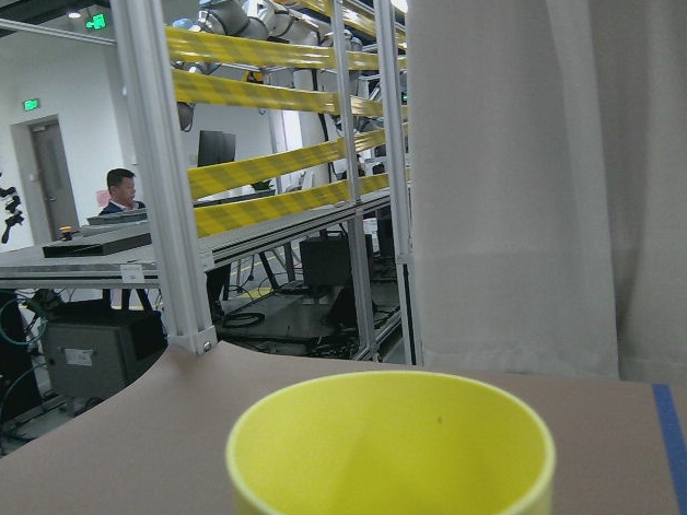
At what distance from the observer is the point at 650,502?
24.7 cm

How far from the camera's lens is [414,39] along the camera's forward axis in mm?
891

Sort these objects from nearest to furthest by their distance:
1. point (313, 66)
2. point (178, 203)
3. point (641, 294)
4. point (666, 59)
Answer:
point (178, 203)
point (666, 59)
point (641, 294)
point (313, 66)

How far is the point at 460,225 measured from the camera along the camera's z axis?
3.067 ft

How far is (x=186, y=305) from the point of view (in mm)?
480

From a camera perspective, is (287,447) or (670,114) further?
(670,114)

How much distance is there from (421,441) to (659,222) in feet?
2.60

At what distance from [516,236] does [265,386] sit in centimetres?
61.5

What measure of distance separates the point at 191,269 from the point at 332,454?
365 mm

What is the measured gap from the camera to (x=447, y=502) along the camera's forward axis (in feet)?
0.49

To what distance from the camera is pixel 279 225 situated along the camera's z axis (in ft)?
5.68

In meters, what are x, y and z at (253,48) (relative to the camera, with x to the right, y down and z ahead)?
(-0.303, -0.703, 1.710)

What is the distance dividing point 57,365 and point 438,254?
1619 mm

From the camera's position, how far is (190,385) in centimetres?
45.0

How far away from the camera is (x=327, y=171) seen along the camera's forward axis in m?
2.26

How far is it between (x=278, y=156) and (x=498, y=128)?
1.08 m

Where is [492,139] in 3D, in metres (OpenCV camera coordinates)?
(0.261, -0.206, 0.886)

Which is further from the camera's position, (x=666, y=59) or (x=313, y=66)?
(x=313, y=66)

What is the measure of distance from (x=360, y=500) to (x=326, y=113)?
2.10 metres

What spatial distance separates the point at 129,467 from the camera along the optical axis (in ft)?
1.11

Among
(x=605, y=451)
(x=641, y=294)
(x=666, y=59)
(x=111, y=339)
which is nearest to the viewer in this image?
(x=605, y=451)

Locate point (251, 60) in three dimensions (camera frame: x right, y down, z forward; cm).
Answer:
(-30.8, -65.7, 169.6)

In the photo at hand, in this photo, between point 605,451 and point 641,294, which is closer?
point 605,451
